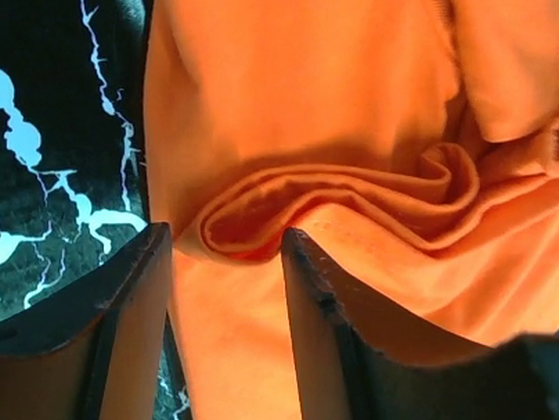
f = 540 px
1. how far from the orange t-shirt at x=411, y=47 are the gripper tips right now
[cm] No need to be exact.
8 cm
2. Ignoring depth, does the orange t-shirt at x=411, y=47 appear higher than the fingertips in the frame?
yes
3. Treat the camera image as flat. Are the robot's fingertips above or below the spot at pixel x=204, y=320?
above
